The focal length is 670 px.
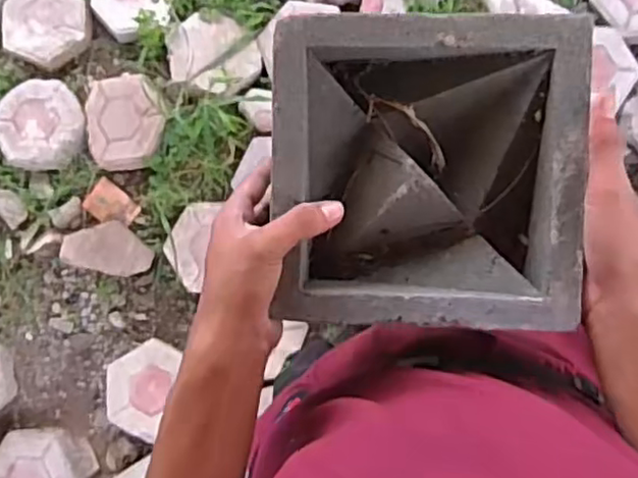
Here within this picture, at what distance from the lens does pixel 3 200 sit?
4.903 ft

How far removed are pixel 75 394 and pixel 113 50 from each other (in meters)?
0.797

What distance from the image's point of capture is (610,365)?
0.430 metres

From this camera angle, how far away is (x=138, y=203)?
4.940ft

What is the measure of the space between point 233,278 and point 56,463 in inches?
50.98

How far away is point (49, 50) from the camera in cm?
152.5

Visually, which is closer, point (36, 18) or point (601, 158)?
point (601, 158)

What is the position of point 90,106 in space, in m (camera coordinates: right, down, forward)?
(-0.514, -0.298, 1.496)

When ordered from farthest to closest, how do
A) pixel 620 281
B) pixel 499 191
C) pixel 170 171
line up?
pixel 170 171 > pixel 499 191 > pixel 620 281

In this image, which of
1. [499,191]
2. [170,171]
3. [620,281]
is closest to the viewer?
[620,281]

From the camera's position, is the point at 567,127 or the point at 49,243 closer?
the point at 567,127

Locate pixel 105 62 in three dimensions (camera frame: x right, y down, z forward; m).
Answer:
(-0.495, -0.409, 1.543)

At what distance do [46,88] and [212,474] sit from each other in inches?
51.15

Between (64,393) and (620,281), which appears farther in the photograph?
(64,393)

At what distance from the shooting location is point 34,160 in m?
1.476

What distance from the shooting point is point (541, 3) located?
148.1 centimetres

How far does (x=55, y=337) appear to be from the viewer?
1539 millimetres

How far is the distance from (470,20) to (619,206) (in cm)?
14.6

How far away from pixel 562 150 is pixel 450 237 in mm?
93

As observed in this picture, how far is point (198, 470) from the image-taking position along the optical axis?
42.3 cm

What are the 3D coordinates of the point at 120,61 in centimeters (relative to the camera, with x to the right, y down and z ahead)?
(-46.1, -41.2, 154.8)

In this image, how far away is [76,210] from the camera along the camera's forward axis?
1.518 meters

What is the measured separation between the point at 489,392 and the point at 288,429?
0.146 m
